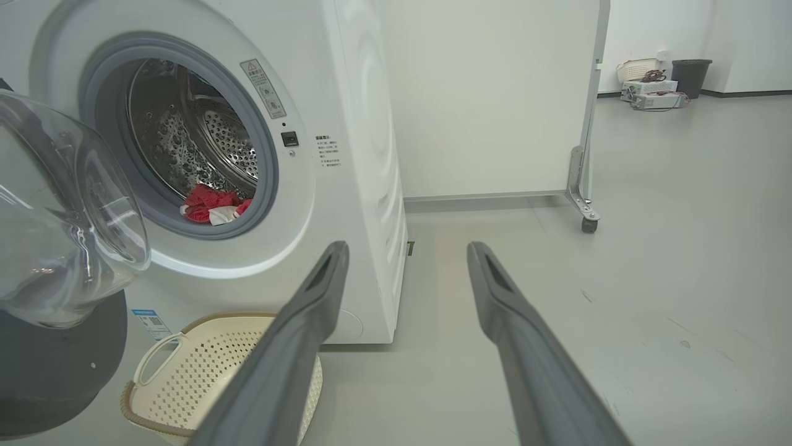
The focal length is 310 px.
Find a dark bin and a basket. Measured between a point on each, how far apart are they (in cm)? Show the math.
Dark bin: pixel (688, 73), depth ≈ 200.7 cm
Basket: pixel (631, 70), depth ≈ 222.4 cm
Offset in the image plane ≈ 29.2 cm
Depth offset = 222.4 - 200.7 = 21.7 cm
Distance = √(offset in the image plane² + depth offset²) = √(29.2² + 21.7²) = 36.4 cm
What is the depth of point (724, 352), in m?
0.539
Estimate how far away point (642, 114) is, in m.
1.996
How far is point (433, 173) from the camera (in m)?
1.031
